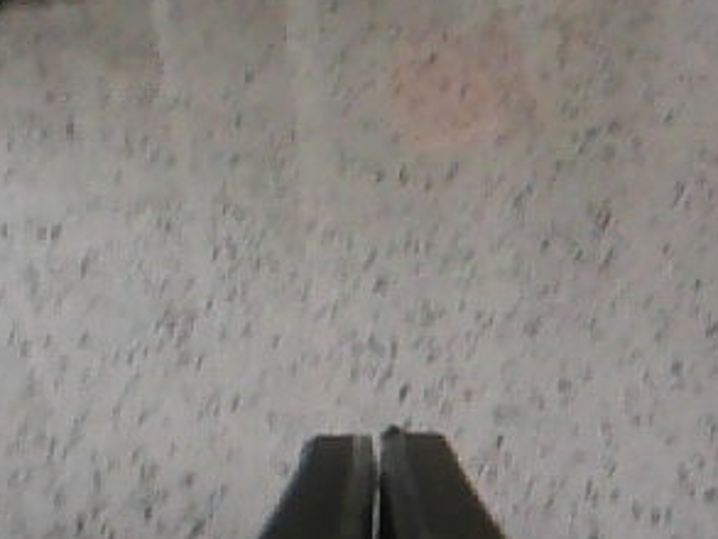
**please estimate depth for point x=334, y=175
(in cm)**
29.4 cm from the camera.

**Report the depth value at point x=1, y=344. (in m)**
About 0.262 m from the camera.

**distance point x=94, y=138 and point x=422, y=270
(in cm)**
Somewhere around 9.6 cm.

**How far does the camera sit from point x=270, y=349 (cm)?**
Looks like 25.6 cm.

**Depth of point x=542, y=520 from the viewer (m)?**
0.224 m or so.

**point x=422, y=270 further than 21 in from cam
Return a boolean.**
False

